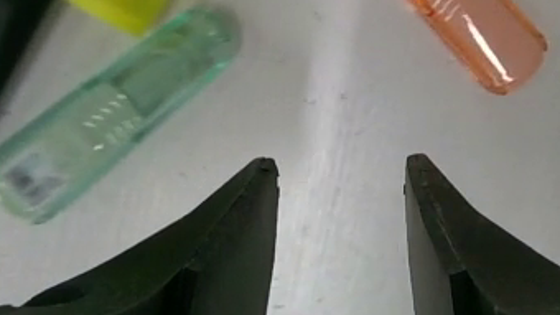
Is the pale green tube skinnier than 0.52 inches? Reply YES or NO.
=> NO
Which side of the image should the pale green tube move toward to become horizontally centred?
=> right
